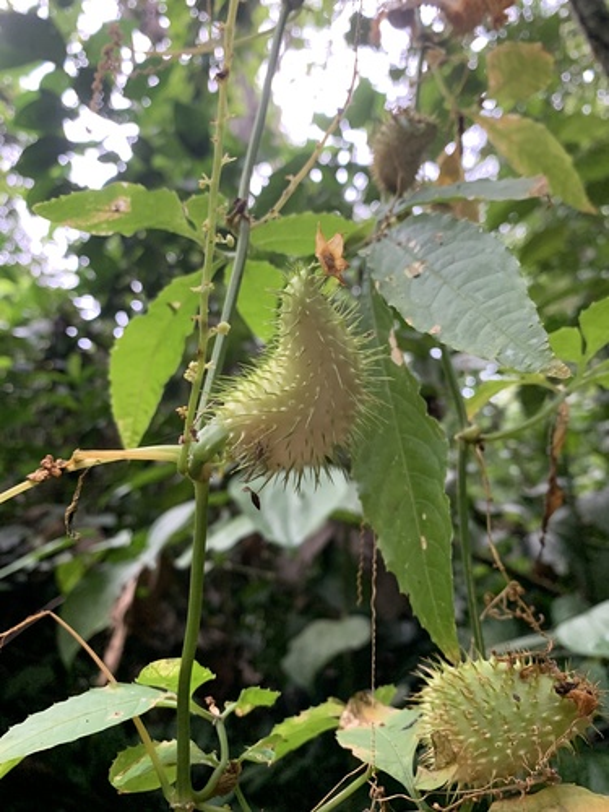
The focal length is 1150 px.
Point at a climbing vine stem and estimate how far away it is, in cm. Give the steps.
Location: (465, 504)
Edges: (445, 351), (481, 653)
Span in the image = sqrt((481 - 445)^2 + (653 - 351)^2) = 304 px
Real span: about 6.7 cm
Depth = focal length * real span / span in the image = 1150 * 6.7 / 304 = 25.3 cm
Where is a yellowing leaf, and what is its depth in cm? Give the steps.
Location: (536, 156)
Edges: (478, 116), (595, 210)
Span in the image = sqrt((595 - 478)^2 + (210 - 116)^2) = 150 px
Real span: about 3.9 cm
Depth = focal length * real span / span in the image = 1150 * 3.9 / 150 = 29.9 cm
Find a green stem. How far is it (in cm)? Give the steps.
Location: (190, 643)
Edges: (181, 803), (203, 481)
Span in the image = sqrt((203 - 181)^2 + (803 - 481)^2) = 323 px
Real span: about 5.7 cm
Depth = focal length * real span / span in the image = 1150 * 5.7 / 323 = 20.3 cm
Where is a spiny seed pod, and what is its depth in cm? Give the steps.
Location: (301, 387)
Edges: (267, 476), (335, 293)
Span in the image = sqrt((335 - 267)^2 + (476 - 293)^2) = 195 px
Real span: about 3.5 cm
Depth = focal length * real span / span in the image = 1150 * 3.5 / 195 = 20.6 cm
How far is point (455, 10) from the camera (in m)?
0.300
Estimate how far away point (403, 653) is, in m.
0.338
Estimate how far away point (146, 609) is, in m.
0.349
